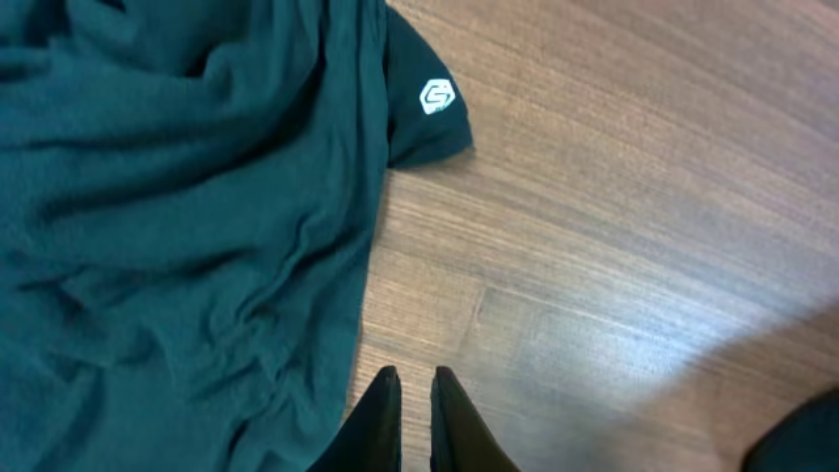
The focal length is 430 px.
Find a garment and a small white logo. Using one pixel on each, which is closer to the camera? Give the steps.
Garment: pixel (211, 118), depth ≈ 14.5 cm
Small white logo: pixel (438, 96), depth ≈ 21.9 cm
Depths: 14.5 < 21.9
Closer: garment
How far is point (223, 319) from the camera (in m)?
0.16
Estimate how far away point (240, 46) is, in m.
0.15
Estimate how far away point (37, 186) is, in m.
0.13
